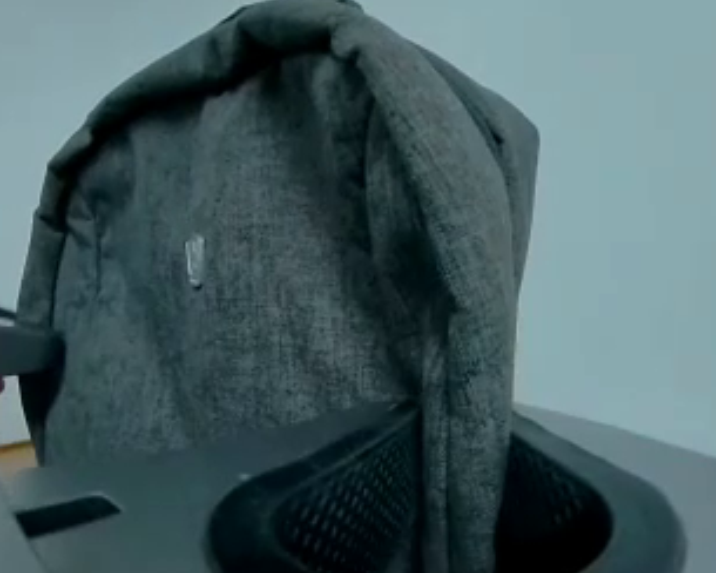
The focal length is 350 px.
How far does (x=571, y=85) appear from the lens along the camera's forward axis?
357mm

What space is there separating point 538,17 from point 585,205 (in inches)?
11.58

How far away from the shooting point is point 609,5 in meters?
0.310

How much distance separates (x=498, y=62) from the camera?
41.0 cm

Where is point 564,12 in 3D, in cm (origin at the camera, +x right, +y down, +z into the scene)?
(27.4, -38.6, 35.0)

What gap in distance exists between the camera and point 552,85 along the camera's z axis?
371 millimetres

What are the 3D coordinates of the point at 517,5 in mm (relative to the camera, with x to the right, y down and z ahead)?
(218, -417, 388)

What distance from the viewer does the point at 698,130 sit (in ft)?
0.883

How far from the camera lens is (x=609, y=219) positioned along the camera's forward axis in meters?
0.343

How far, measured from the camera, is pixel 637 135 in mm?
315

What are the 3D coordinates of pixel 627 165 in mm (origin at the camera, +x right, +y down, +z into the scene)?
(318, -140, 326)

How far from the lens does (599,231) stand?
35.0 cm

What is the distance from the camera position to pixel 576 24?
34.3 centimetres
